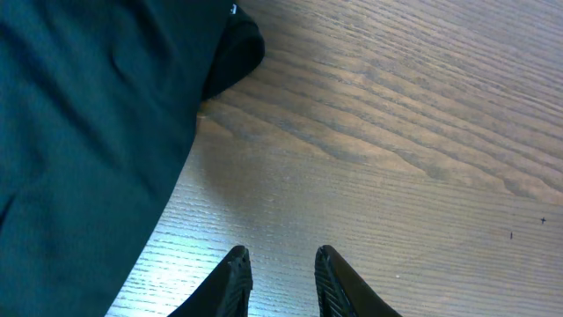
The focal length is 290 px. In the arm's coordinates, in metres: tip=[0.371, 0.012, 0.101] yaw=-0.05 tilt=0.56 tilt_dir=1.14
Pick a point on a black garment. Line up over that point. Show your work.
Black garment: pixel (108, 62)
Going straight down, the gripper lands at: (245, 215)
Gap right in the image ≈ -0.083 m
Gap up in the image ≈ 0.091 m
Image right, in the arm's axes = (cos(yaw), sin(yaw)) = (cos(-0.05), sin(-0.05)) = (0.999, -0.050)
Image up, in the arm's axes = (-sin(yaw), cos(yaw)) = (0.050, 0.999)
Move = gap right * image right + gap up * image up = -0.083 * (0.999, -0.050) + 0.091 * (0.050, 0.999) = (-0.078, 0.095) m
Goal = tip + move = (0.371, 0.012) + (-0.078, 0.095) = (0.293, 0.107) m
Distance to move = sqrt((-0.078)^2 + 0.095^2) = 0.123 m
Already lined up (within 0.02 m)? 0.123 >= 0.02, so no
